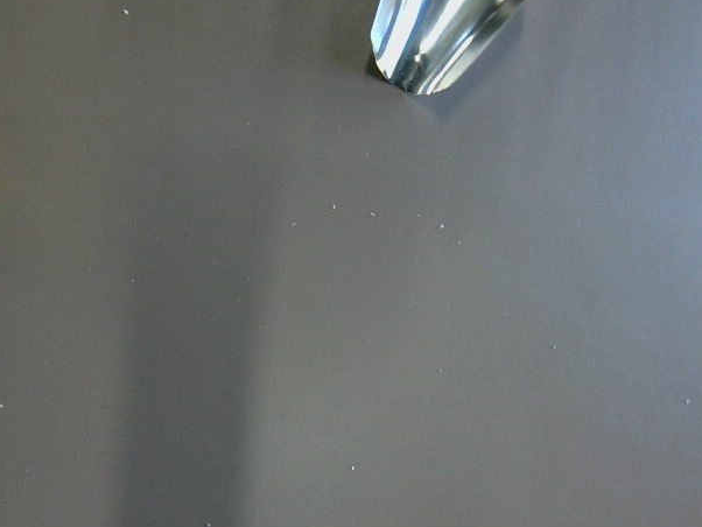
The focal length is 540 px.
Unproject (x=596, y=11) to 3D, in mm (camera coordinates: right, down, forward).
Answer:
(183, -189, 404)

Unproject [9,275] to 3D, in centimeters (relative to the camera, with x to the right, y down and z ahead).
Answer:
(-24.8, 0.9, 38.9)

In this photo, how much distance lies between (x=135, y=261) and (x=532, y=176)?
0.30 metres

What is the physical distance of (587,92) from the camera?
40.4 centimetres

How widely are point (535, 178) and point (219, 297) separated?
25.0 cm

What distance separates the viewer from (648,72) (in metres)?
0.41

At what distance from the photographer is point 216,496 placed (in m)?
0.40

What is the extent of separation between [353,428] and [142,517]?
168mm

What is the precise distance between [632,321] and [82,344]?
40.8 cm

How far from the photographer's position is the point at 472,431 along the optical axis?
1.321 ft

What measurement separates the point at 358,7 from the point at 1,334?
0.35 meters

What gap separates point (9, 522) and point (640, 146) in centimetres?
54.4

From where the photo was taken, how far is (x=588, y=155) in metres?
0.41

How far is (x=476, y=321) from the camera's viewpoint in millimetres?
402

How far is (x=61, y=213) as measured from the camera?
39.0 centimetres

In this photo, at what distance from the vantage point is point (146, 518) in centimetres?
39.4

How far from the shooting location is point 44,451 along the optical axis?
0.39m

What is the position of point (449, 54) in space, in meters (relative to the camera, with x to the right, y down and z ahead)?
(0.069, -0.147, 0.379)
